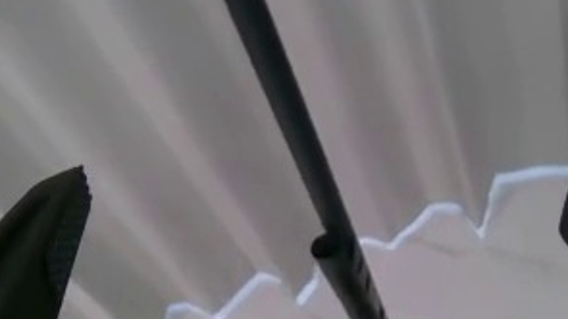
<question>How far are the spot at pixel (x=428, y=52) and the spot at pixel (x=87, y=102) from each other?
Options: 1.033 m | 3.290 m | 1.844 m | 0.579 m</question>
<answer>0.579 m</answer>
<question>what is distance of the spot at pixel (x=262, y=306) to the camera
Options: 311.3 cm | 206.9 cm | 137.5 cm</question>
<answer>137.5 cm</answer>
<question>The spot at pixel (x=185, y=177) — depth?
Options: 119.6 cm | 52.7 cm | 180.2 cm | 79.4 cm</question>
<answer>119.6 cm</answer>
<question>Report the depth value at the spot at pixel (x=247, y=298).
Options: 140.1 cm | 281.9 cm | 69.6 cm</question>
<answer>140.1 cm</answer>
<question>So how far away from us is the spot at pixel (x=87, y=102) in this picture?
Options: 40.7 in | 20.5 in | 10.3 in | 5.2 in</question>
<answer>40.7 in</answer>
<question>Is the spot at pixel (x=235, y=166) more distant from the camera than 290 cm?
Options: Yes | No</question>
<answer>No</answer>
